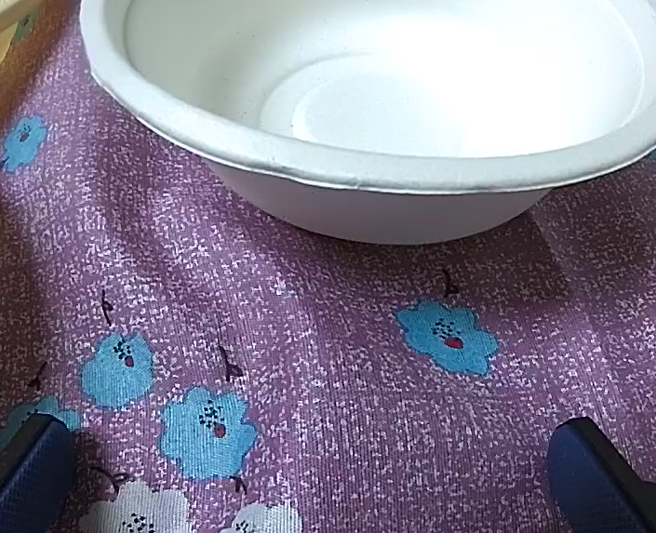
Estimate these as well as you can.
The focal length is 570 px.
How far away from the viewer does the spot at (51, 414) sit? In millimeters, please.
~106 millimeters.
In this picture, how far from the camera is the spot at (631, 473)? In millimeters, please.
~81 millimeters.
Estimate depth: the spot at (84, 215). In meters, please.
~0.137 meters.
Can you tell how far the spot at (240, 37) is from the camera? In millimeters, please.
~149 millimeters.
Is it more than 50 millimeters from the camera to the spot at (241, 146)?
Yes.
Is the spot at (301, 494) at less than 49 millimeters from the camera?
No.
